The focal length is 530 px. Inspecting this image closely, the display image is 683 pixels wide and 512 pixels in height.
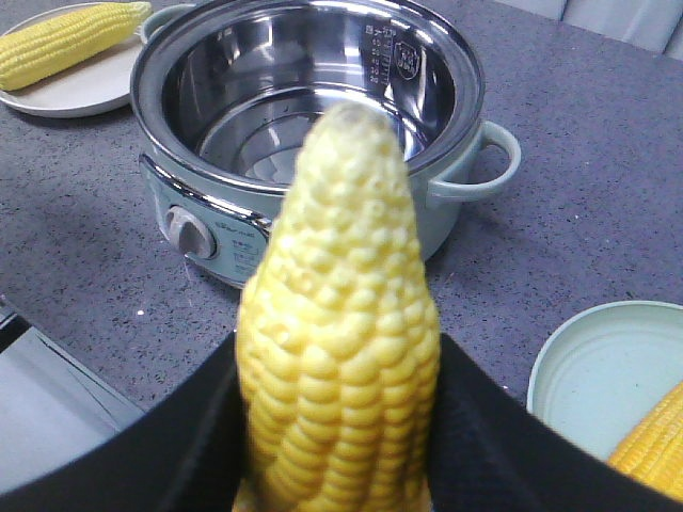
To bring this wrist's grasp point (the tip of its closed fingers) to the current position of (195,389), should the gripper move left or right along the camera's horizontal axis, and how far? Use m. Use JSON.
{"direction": "left", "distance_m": 0.024}

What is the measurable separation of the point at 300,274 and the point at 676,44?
2.232 ft

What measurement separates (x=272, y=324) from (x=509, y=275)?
13.65 inches

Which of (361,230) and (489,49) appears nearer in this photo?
(361,230)

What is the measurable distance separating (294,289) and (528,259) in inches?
14.26

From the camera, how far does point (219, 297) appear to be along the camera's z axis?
392mm

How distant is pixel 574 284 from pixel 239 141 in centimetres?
29.2

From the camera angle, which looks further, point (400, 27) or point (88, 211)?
point (88, 211)

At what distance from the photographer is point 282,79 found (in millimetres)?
462

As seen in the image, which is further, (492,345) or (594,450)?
(492,345)

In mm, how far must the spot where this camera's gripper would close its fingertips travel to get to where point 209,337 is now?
270

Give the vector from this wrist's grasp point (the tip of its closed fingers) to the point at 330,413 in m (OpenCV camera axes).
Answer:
(-0.002, -0.001, -0.032)

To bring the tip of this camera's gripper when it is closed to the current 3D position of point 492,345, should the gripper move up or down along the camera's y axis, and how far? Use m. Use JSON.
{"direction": "down", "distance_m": 0.044}

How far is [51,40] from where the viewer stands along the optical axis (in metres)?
0.536

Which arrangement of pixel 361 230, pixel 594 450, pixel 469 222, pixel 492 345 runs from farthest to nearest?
pixel 469 222 → pixel 492 345 → pixel 594 450 → pixel 361 230

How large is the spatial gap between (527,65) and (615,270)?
285 millimetres

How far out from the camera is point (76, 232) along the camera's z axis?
43.2cm

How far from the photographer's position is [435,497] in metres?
0.102

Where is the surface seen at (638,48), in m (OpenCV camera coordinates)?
(0.345, -0.220, 0.615)

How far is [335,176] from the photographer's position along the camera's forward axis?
0.085 metres

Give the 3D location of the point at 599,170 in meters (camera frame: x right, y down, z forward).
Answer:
(0.235, -0.062, 0.483)

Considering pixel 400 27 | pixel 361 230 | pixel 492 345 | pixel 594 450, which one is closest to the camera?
pixel 361 230

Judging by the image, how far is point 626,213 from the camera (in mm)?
447

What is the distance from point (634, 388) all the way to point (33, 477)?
0.386m

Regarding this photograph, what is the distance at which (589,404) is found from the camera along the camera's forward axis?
341mm

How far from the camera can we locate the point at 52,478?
2.53 inches

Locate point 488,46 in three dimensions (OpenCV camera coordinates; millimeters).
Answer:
(172, -223, 617)
